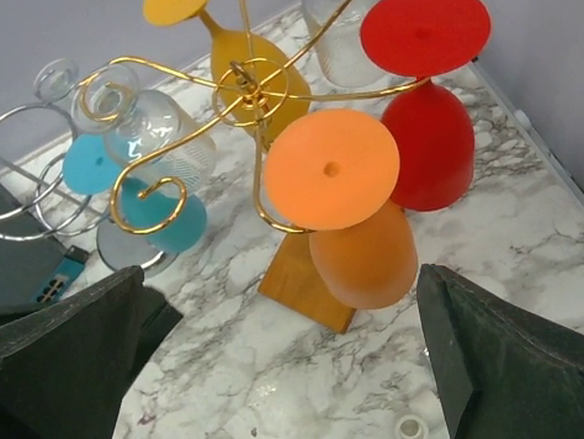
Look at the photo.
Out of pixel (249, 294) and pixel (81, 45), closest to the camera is pixel (249, 294).
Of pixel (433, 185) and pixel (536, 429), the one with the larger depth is pixel (433, 185).
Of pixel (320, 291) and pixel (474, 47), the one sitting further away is pixel (320, 291).
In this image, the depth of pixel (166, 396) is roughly 61.4 cm.
